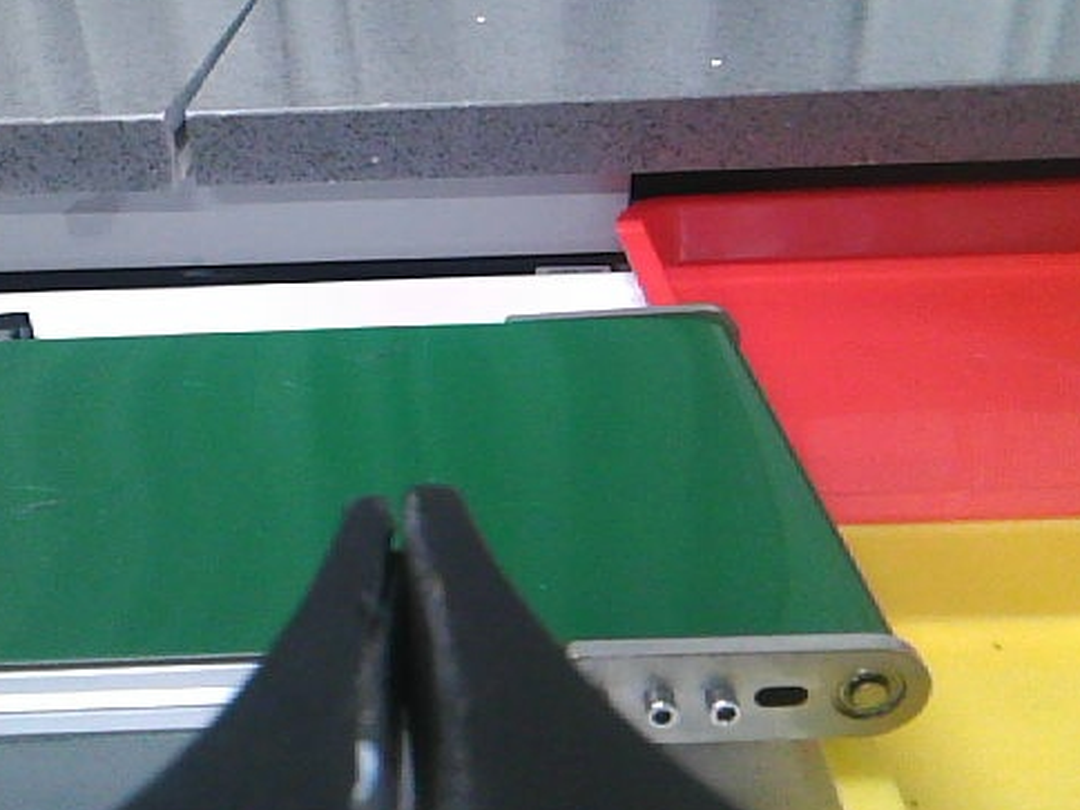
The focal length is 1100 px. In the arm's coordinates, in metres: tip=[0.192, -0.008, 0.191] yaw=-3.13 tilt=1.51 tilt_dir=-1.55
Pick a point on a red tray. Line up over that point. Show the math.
Red tray: at (924, 326)
Spot straight below the gripper: below the image
Error right in the image ≈ 0.227 m
Error up in the image ≈ 0.355 m
Image right, in the arm's axes = (cos(yaw), sin(yaw)) = (cos(-3.13), sin(-3.13)) = (-1.000, -0.012)
Image up, in the arm's axes = (-sin(yaw), cos(yaw)) = (0.012, -1.000)
Move = error right × image right + error up × image up = 0.227 × (-1.000, -0.012) + 0.355 × (0.012, -1.000) = (-0.223, -0.358) m
New position = tip + move = (0.192, -0.008) + (-0.223, -0.358) = (-0.031, -0.366) m
Distance to move = √((-0.223)² + (-0.358)²) = 0.422 m
Lined up to begin with (within 0.02 m)? 0.422 ≥ 0.02, so no
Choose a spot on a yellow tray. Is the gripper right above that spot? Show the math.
Yellow tray: at (1000, 601)
Spot straight below the gripper: below the image
Error right in the image ≈ 0.175 m
Error up in the image ≈ 0.178 m
Image right, in the arm's axes = (cos(yaw), sin(yaw)) = (cos(-3.13), sin(-3.13)) = (-1.000, -0.012)
Image up, in the arm's axes = (-sin(yaw), cos(yaw)) = (0.012, -1.000)
Move = error right × image right + error up × image up = 0.175 × (-1.000, -0.012) + 0.178 × (0.012, -1.000) = (-0.173, -0.180) m
New position = tip + move = (0.192, -0.008) + (-0.173, -0.180) = (0.019, -0.188) m
Distance to move = √((-0.173)² + (-0.180)²) = 0.250 m
Lined up (within 0.02 m)? 0.250 ≥ 0.02, so no
